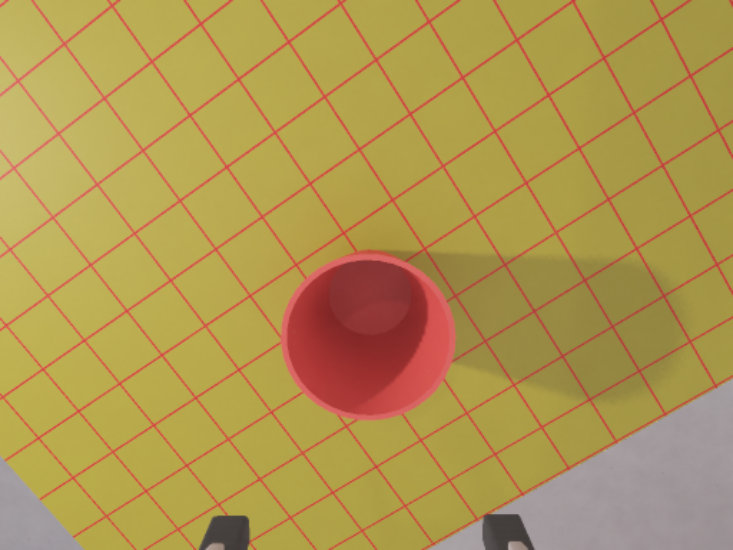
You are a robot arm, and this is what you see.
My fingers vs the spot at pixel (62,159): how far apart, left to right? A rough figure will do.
Left: 20 centimetres
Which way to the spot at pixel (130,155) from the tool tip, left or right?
Left
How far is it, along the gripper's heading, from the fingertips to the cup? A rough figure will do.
About 21 centimetres
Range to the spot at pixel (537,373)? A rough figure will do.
About 36 centimetres
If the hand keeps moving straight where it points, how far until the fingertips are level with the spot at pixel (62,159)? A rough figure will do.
About 22 centimetres
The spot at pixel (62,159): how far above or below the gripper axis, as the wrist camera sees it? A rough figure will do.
Up: 10 centimetres
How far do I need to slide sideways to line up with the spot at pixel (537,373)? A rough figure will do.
Right: 12 centimetres
